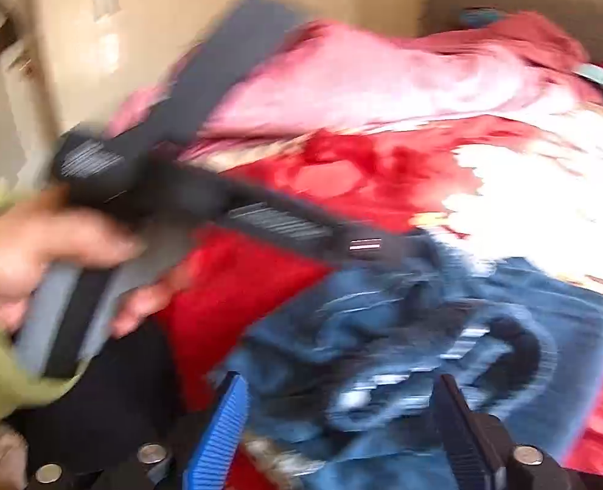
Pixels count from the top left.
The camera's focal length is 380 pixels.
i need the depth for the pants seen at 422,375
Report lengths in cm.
17.4 centimeters
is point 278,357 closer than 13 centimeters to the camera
no
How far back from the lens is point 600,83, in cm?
110.2 centimeters
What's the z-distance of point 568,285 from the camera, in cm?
21.2 centimeters
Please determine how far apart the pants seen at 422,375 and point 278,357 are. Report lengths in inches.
3.3 inches
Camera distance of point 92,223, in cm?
14.3 centimeters
